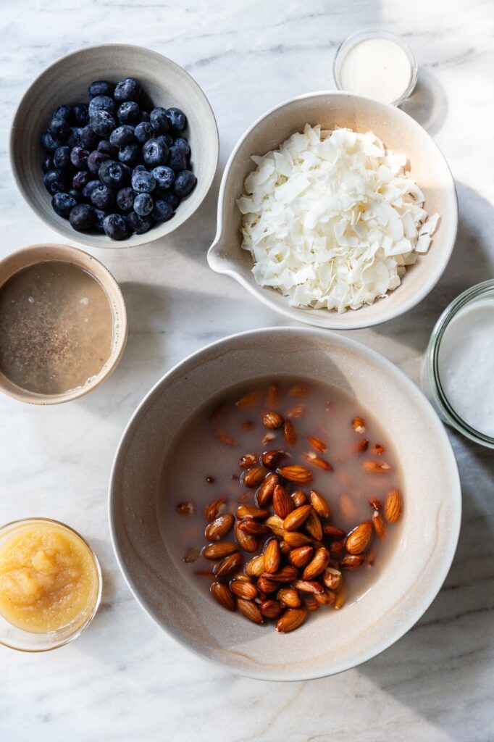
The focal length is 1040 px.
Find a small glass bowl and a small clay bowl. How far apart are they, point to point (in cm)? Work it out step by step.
Small glass bowl: pixel (375, 35), depth ≈ 73.4 cm
Small clay bowl: pixel (74, 91), depth ≈ 71.8 cm
Offset across the image ≈ 21.3 cm
Depth offset = 73.4 − 71.8 = 1.6 cm
Straight-line distance = √(offset across the image² + depth offset²) = √(21.3² + 1.6²) = 21.4 cm
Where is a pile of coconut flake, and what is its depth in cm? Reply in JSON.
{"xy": [333, 219], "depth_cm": 67.5}
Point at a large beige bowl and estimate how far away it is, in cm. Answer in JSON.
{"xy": [323, 627], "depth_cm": 69.2}
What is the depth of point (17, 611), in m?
0.714
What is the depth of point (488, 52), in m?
0.745
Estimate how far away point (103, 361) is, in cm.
71.3
